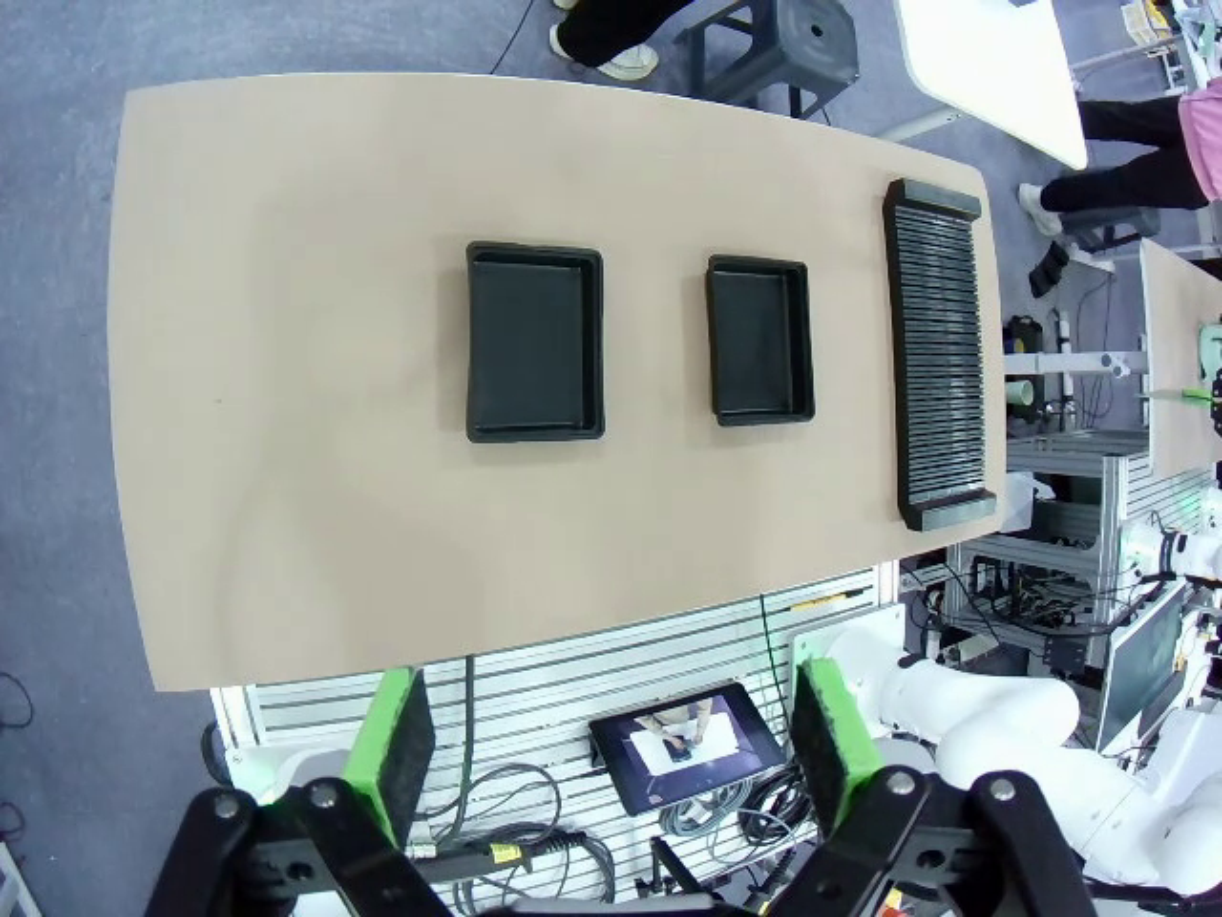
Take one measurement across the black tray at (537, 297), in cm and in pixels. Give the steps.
True size ~ 13.0 cm
Opposite edges: (470, 342), (600, 342)
Size in the image = 600 - 470 = 130 px
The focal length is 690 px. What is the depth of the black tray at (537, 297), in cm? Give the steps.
Distance = focal length * true size / size in the image = 690 * 13.0 / 130 = 69.0 cm
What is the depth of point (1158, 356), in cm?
129.5
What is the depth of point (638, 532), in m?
0.744
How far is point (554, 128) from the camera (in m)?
0.665
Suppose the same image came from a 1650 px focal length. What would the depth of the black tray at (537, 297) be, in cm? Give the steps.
Distance = focal length * true size / size in the image = 1650 * 13.0 / 130 = 165.0 cm
